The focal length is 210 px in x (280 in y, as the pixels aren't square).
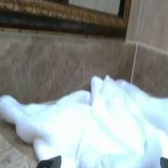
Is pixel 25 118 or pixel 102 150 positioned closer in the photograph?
pixel 102 150

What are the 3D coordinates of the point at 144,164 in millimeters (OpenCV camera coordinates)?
(73, 74, 255)

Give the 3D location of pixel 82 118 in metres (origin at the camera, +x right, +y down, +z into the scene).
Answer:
(-0.003, 0.043, 0.358)

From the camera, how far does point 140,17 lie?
731 mm

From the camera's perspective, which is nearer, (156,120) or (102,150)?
(102,150)

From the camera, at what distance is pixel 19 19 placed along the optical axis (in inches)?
16.78

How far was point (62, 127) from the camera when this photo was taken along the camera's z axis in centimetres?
34.1

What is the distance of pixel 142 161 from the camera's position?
0.26 m

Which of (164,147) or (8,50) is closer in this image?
(164,147)

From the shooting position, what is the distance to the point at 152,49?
69.5 centimetres

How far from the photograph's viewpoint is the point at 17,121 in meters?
0.35

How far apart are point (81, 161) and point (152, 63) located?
0.50m

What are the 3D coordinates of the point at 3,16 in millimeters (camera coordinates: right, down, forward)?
(-146, -92, 406)

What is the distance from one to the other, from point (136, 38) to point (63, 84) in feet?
1.09

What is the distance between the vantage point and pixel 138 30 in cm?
73.4

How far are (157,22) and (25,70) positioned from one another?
1.477 ft

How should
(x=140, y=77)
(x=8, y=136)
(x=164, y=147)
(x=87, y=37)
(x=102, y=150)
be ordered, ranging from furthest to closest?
1. (x=140, y=77)
2. (x=87, y=37)
3. (x=8, y=136)
4. (x=164, y=147)
5. (x=102, y=150)

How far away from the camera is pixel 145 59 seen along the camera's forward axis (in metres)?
0.71

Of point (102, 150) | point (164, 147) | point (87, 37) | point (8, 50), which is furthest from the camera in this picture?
point (87, 37)

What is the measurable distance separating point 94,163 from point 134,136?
0.331 feet

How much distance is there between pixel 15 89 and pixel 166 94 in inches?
17.84

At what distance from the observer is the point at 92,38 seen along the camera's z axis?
577 millimetres

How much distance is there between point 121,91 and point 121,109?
87 mm
